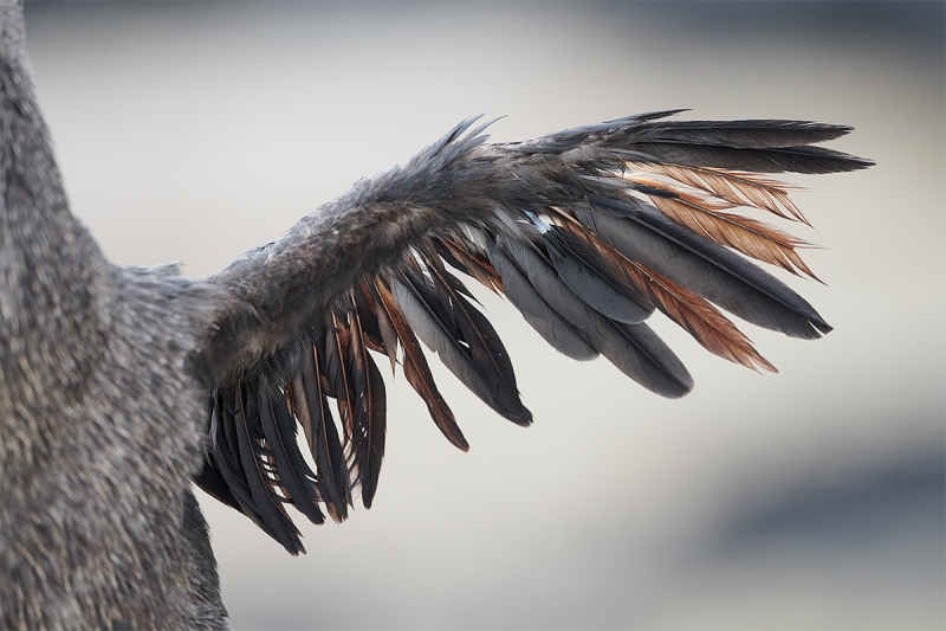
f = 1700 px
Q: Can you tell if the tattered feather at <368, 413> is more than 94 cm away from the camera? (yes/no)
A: no
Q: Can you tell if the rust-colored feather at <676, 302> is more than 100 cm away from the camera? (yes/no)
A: no
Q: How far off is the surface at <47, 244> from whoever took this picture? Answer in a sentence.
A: The distance from the camera to the surface at <47, 244> is 54.9 cm.
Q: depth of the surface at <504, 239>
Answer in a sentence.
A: The distance from the camera to the surface at <504, 239> comes out to 68.6 cm.
